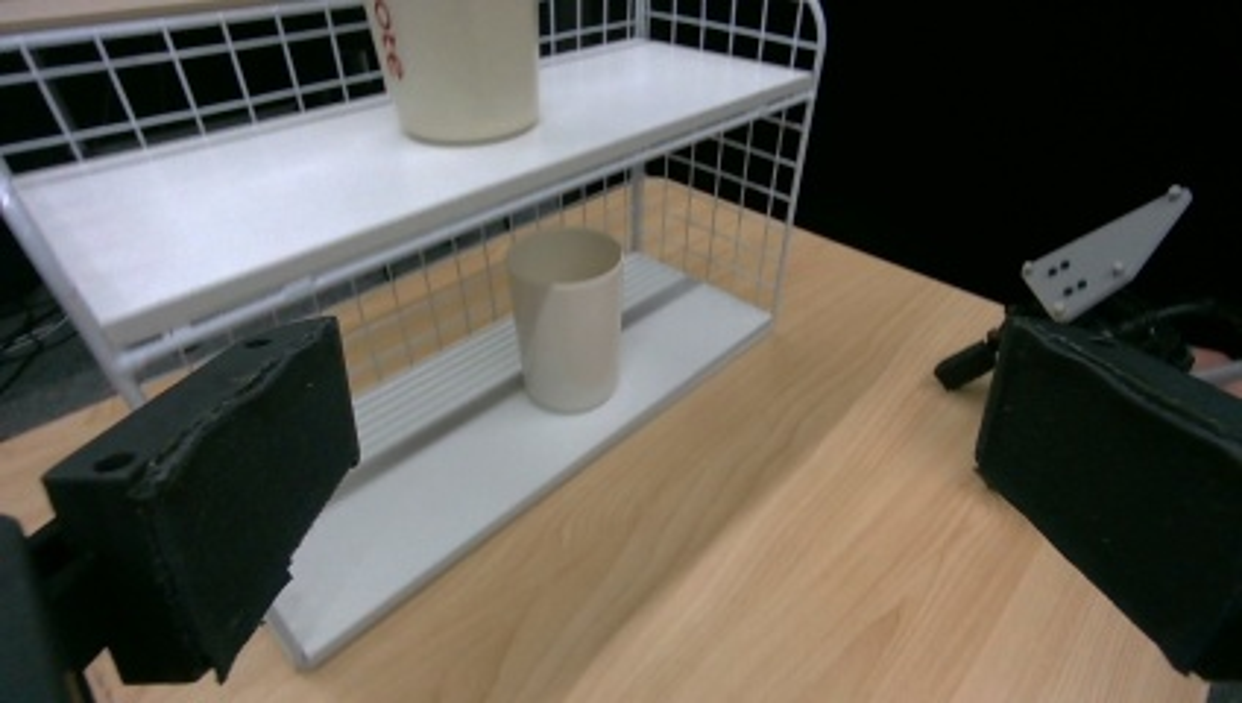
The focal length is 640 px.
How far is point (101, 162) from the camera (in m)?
0.29
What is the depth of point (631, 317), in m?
0.51
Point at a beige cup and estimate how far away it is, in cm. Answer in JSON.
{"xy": [566, 317], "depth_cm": 36.8}
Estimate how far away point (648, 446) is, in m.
0.42
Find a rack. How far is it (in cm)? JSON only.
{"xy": [440, 294], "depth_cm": 56.1}
